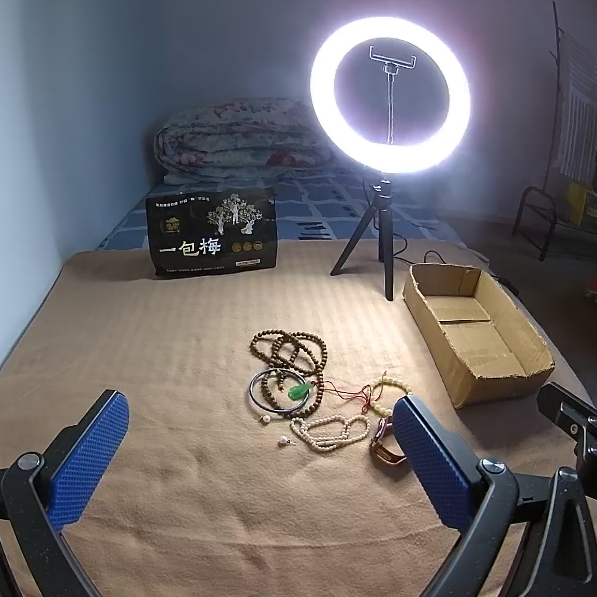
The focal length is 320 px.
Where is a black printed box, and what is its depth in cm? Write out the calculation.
Pixel: (197, 233)
Endpoints: (148, 237), (276, 228)
Size in the image = √((276 - 148)² + (237 - 228)²) = 128 px
Actual size ≈ 23.4 cm
Depth = focal length × actual size / size in the image = 320 × 23.4 / 128 = 58.5 cm
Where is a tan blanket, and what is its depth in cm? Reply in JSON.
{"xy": [199, 516], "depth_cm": 25.3}
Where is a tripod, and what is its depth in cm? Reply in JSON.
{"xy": [381, 207], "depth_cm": 49.4}
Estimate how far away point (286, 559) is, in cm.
21.5
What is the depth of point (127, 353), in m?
0.429
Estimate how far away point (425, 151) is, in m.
0.417
